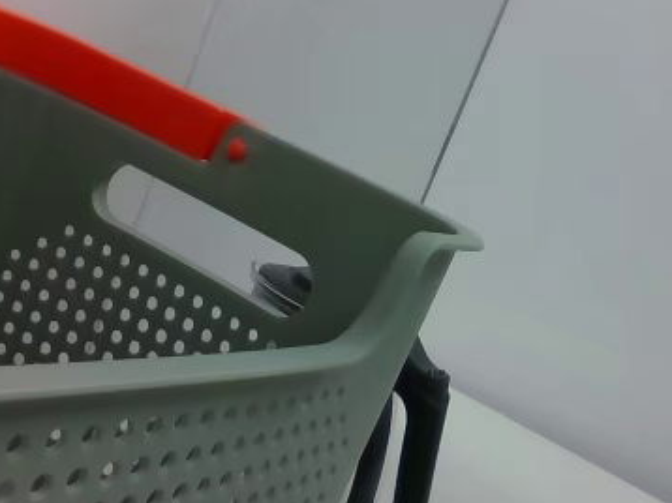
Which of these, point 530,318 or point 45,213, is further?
point 530,318

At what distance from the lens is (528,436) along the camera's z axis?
0.898 metres

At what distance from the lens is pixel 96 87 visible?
1.563 ft

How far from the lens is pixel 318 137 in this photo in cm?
77.5

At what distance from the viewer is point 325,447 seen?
351 millimetres

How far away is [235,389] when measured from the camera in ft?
0.909

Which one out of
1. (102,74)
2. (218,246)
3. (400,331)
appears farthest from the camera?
(218,246)

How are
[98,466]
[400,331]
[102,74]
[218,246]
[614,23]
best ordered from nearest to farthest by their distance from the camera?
[98,466] < [400,331] < [102,74] < [218,246] < [614,23]

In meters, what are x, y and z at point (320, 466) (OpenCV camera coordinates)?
(-0.005, 0.067, 0.356)

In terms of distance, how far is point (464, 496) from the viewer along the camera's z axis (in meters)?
0.716

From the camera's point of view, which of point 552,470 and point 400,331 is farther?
point 552,470

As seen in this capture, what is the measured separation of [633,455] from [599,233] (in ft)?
0.586

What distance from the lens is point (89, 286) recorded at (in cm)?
47.9

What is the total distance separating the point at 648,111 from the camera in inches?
34.82

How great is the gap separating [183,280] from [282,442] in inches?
6.14

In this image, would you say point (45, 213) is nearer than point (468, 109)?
Yes

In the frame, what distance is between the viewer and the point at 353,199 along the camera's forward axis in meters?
0.418

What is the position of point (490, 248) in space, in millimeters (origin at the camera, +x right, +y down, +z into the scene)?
(128, -2, 943)

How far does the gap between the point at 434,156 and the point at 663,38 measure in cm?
20.0

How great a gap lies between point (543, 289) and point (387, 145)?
0.182 metres

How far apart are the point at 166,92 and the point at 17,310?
4.51 inches

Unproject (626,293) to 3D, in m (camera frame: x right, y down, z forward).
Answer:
(0.230, 0.034, 0.901)

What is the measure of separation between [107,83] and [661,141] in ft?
1.754
